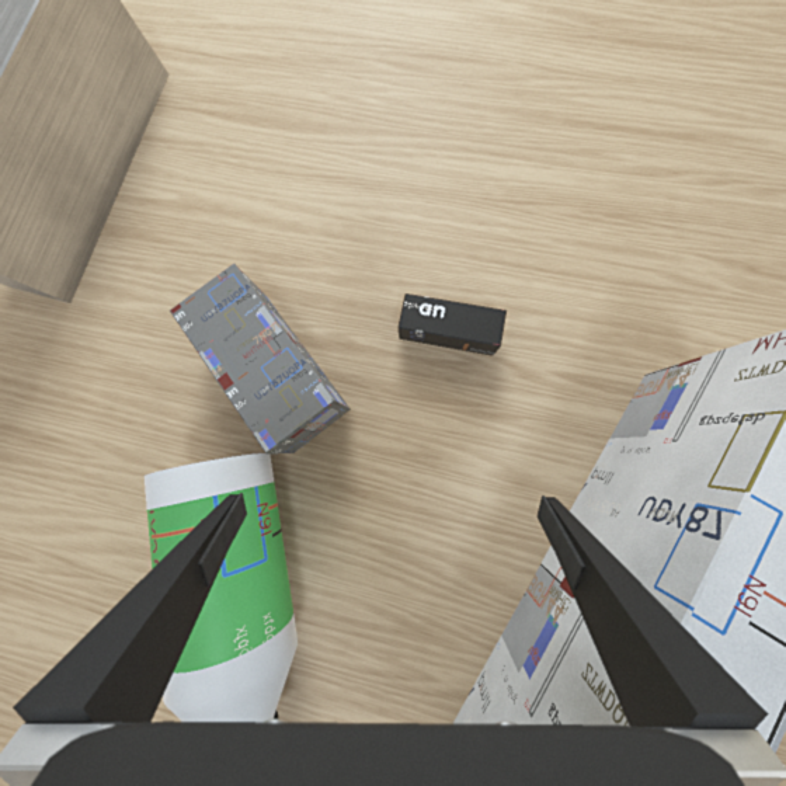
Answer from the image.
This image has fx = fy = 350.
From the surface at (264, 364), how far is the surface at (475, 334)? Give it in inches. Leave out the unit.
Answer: 4.3
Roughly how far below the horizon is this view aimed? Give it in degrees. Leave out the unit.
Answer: 80
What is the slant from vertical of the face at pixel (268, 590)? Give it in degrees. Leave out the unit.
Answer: 23
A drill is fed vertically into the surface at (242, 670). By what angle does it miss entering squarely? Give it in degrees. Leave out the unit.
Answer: 35
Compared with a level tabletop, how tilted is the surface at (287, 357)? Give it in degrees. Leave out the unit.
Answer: 0
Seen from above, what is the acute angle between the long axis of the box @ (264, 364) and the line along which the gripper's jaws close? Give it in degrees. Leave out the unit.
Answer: 52
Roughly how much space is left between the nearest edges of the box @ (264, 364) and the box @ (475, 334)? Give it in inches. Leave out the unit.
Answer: 1.9
